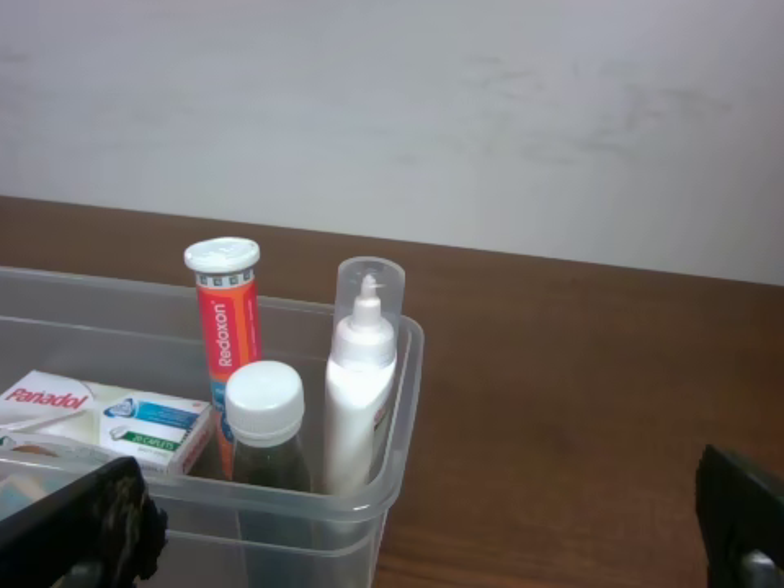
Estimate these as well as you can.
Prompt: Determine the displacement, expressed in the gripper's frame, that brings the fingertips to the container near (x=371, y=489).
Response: left: 0.011 meters; down: 0.070 meters; forward: 0.070 meters

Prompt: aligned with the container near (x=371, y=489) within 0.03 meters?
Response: no

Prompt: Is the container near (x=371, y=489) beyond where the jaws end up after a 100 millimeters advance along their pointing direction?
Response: no

